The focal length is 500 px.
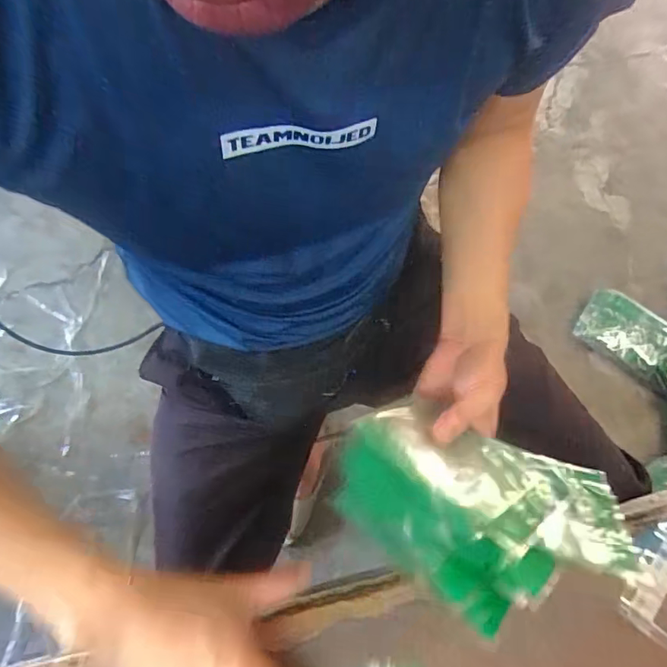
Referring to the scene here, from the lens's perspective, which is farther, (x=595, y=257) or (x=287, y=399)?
(x=595, y=257)

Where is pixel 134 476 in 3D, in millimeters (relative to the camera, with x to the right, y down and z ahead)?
(-434, 312, 1088)

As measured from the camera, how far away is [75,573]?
1.026 ft

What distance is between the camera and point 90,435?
3.568 ft

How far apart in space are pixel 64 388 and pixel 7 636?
508 millimetres

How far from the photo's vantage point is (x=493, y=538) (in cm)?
32.9

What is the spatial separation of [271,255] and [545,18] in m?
0.279

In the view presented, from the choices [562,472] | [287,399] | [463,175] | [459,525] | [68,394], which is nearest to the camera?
[459,525]

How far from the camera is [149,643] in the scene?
30.9 centimetres

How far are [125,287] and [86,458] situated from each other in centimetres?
41.4

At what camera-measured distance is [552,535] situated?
34.2cm

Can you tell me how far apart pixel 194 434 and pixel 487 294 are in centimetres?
37.7

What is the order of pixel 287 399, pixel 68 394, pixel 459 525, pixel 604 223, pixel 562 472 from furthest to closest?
1. pixel 604 223
2. pixel 68 394
3. pixel 287 399
4. pixel 562 472
5. pixel 459 525

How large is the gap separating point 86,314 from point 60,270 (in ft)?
0.417

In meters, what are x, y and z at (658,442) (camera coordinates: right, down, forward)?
(0.761, 0.255, 1.171)

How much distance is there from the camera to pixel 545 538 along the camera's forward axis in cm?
33.6

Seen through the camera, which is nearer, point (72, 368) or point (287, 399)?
point (287, 399)

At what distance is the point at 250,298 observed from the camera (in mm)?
448

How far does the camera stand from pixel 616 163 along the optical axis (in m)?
1.335

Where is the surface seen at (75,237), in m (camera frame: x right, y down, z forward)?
(-0.641, -0.239, 1.242)

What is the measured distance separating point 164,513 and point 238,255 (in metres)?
0.378

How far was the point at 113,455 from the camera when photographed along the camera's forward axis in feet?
3.553
